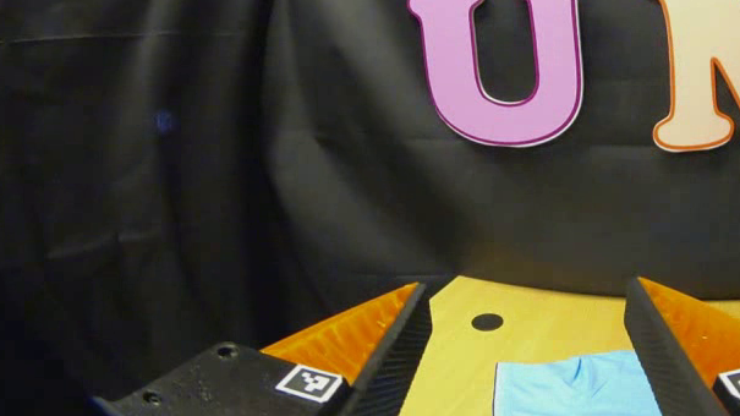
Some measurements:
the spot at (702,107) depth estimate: 0.33 m
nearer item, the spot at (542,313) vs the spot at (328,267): the spot at (542,313)
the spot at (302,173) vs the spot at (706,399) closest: the spot at (706,399)
